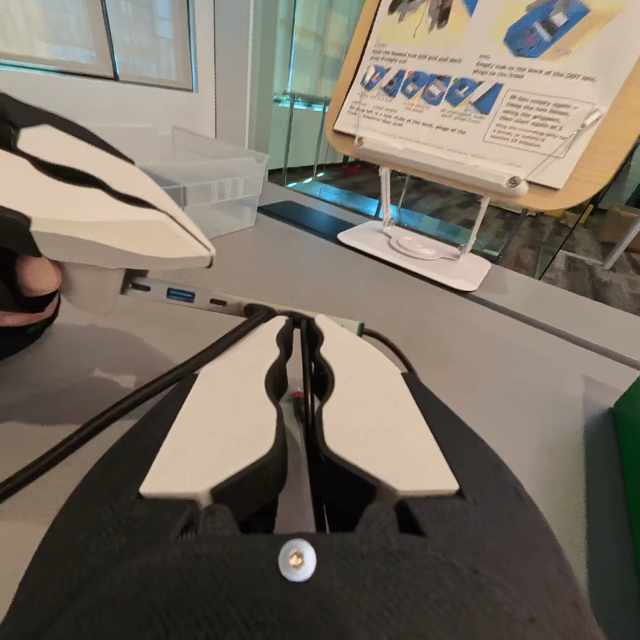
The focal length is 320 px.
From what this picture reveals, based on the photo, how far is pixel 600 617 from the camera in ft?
0.530

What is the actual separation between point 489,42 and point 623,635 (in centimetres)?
50.6

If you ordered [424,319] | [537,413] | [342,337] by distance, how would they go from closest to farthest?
1. [342,337]
2. [537,413]
3. [424,319]

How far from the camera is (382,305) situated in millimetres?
380

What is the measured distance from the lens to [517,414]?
0.271 meters

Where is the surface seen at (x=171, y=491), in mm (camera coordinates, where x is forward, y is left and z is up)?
(61, 30, -35)

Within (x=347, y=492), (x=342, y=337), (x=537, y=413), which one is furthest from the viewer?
(x=537, y=413)

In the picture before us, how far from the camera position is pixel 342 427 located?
7.7 cm

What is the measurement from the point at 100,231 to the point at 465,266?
518mm

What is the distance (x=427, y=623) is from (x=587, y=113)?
1.518ft

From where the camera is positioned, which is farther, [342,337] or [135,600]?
[342,337]

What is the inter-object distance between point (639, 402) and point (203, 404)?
34.0 cm

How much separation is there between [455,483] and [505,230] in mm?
4419

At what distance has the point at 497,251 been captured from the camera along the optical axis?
2.980 m

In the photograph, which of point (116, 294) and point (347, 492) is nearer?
point (347, 492)

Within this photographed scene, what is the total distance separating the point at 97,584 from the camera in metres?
0.046

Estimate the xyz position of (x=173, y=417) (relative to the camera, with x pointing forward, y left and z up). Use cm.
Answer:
(7.8, 3.7, -2.5)

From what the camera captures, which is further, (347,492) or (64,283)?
(64,283)

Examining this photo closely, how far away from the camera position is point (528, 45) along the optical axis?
0.363 m

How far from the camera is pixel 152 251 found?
0.115 metres

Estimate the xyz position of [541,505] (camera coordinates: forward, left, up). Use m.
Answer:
(0.207, -0.140, -0.119)

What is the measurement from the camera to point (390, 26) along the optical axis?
1.387ft

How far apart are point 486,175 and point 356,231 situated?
229 millimetres
